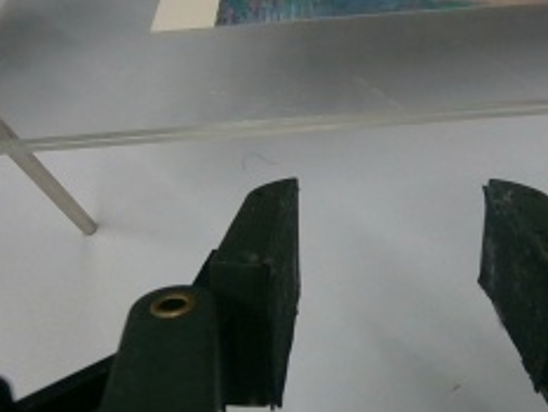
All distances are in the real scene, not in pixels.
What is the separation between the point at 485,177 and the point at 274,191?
0.332 feet

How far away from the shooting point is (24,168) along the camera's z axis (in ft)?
0.609

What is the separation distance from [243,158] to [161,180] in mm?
36

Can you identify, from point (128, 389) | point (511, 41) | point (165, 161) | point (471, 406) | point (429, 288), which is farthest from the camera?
point (165, 161)

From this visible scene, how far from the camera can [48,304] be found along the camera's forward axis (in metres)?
0.204

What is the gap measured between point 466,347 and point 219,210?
0.104m

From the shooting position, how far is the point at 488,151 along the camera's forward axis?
172 millimetres

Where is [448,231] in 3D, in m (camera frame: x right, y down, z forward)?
(0.057, 0.008, 0.161)

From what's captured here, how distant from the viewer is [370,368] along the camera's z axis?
14.5 cm

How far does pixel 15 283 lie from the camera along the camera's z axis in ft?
0.708

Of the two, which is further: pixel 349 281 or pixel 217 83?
pixel 217 83

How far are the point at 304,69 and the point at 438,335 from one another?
13.6 centimetres

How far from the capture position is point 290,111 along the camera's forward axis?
21.8 centimetres

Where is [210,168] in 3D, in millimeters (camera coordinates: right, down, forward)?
(-25, -16, 216)

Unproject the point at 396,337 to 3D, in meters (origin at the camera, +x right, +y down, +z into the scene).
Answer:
(0.036, 0.039, 0.148)

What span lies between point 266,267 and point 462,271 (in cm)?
9.8

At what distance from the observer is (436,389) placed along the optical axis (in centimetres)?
13.5

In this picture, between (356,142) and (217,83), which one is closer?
(356,142)

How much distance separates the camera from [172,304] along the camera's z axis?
0.074m

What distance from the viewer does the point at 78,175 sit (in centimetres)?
24.2

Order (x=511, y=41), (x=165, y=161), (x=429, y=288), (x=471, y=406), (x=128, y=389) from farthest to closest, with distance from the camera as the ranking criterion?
(x=165, y=161), (x=511, y=41), (x=429, y=288), (x=471, y=406), (x=128, y=389)

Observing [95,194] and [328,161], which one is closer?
[328,161]

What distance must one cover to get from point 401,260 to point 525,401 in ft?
0.178
